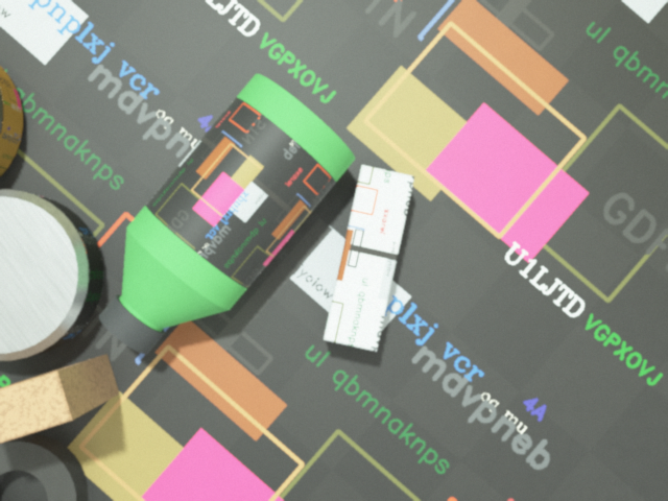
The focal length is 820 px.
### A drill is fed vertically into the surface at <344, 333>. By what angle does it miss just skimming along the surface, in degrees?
around 90 deg

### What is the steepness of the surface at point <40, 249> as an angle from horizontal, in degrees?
around 0 deg

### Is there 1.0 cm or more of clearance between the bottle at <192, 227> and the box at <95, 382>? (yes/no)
yes

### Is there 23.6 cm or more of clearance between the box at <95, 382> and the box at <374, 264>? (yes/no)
no

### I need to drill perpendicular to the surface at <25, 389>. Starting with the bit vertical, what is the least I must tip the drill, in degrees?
around 1 deg

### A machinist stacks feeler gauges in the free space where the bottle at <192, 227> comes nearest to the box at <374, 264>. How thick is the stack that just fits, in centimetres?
around 0.4 cm

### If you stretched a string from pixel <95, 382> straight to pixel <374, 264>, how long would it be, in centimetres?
around 14.9 cm

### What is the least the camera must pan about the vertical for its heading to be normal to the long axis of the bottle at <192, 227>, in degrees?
around 50 deg

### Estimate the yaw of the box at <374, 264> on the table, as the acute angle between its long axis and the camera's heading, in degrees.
around 13 deg

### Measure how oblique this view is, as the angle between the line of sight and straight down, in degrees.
around 2 deg

